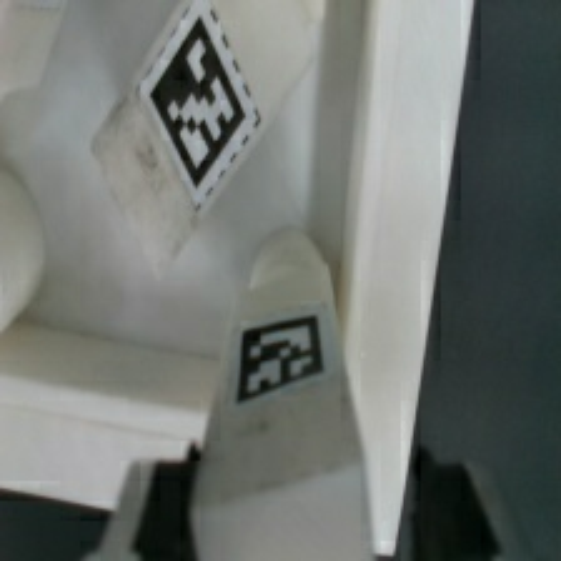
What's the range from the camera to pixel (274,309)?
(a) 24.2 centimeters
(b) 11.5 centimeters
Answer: b
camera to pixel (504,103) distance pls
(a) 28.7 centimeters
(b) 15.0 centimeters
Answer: b
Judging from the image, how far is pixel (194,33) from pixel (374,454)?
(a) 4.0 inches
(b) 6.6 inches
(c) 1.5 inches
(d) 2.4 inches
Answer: a
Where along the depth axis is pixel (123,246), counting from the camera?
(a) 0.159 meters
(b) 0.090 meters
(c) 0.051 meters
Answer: a
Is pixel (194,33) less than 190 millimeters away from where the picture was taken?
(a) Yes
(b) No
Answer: a
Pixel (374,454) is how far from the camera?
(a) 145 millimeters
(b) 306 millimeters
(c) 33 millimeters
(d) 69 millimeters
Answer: a
